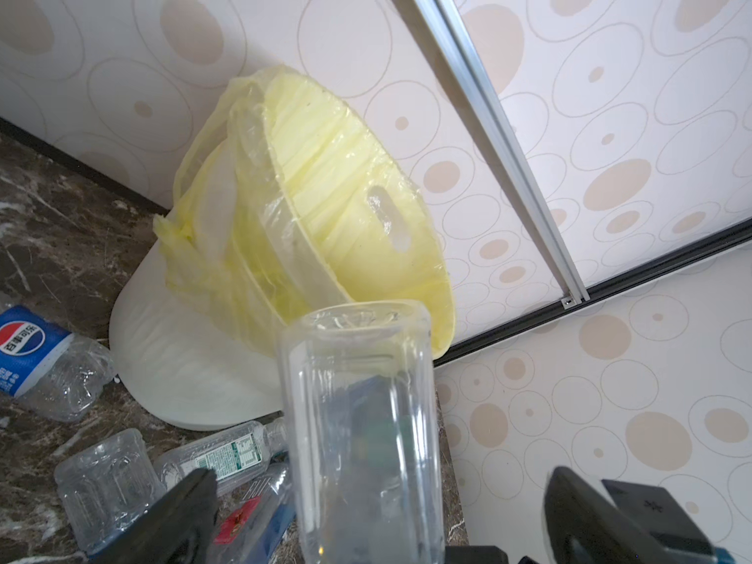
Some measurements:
Find: distance between gripper tips and the Pepsi-labelled bottle. Answer in mm. -> 319
